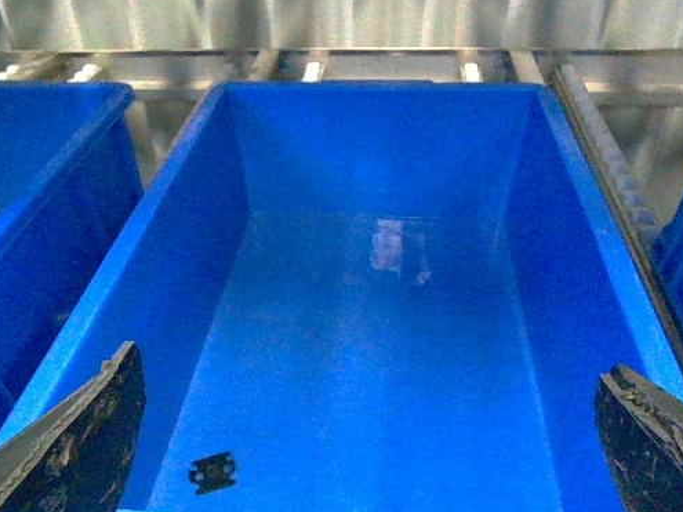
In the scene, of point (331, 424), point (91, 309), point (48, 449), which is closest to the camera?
point (48, 449)

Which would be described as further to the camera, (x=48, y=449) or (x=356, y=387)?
(x=356, y=387)

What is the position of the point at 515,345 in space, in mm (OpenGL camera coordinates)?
(168, -87, -537)

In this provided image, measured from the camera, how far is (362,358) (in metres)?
0.528

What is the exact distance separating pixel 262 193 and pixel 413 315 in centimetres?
25.9

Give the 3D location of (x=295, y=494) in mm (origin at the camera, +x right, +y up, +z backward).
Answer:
(-35, -183, -418)

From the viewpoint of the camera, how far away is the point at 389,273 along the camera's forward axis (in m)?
0.627

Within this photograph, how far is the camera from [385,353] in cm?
53.2

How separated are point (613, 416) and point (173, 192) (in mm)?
434

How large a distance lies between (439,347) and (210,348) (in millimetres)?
224

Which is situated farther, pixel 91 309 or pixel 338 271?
pixel 338 271

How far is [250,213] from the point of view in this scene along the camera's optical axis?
71.7 cm

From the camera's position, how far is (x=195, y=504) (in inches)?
15.95

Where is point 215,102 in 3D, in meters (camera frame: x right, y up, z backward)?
(-0.139, 0.169, -0.601)

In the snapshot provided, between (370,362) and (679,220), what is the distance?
33.2 cm

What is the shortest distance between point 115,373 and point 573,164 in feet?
1.609

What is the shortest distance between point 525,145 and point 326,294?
0.283m

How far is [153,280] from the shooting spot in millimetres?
426

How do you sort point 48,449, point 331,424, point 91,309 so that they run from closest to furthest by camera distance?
point 48,449
point 91,309
point 331,424

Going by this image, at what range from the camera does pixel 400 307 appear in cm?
58.4

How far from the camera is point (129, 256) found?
0.385 metres

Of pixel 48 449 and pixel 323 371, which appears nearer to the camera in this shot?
pixel 48 449

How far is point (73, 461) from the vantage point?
76mm
